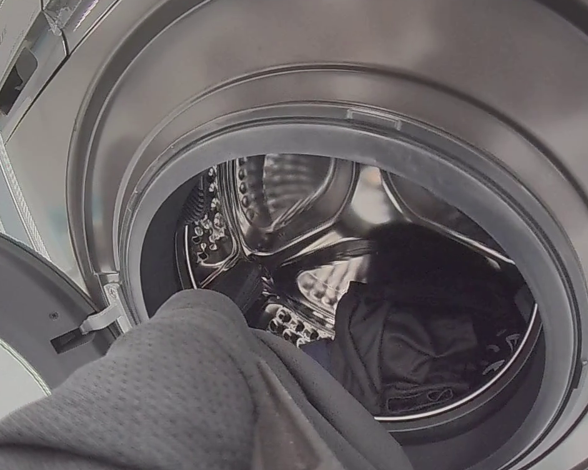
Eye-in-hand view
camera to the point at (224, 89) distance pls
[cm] 15.0 cm
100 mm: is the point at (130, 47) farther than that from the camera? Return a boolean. true
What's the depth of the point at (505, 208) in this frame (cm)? 12.6 cm
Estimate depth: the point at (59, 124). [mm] 205 mm
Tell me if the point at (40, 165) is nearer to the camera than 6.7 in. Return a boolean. false
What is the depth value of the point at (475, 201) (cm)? 12.8 cm
